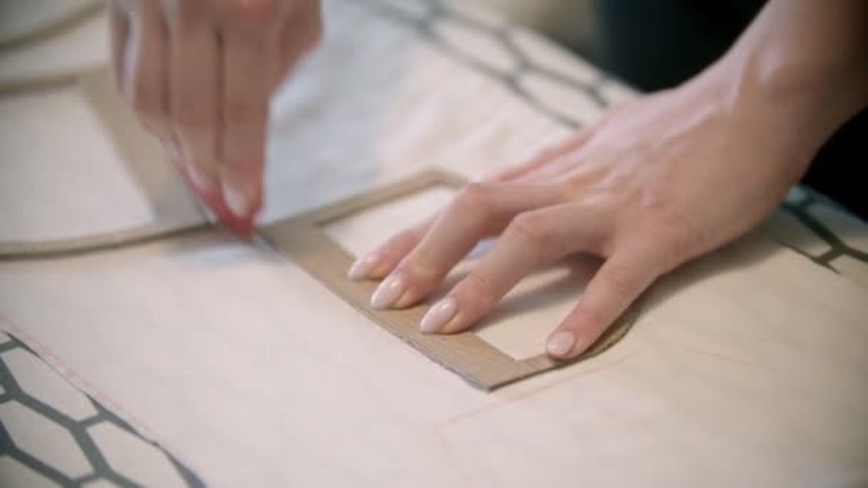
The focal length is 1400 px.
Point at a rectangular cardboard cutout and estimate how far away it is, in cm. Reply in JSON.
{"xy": [407, 320], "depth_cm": 43.6}
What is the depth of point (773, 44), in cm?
47.4
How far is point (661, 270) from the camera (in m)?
0.45
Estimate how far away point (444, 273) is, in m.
0.44
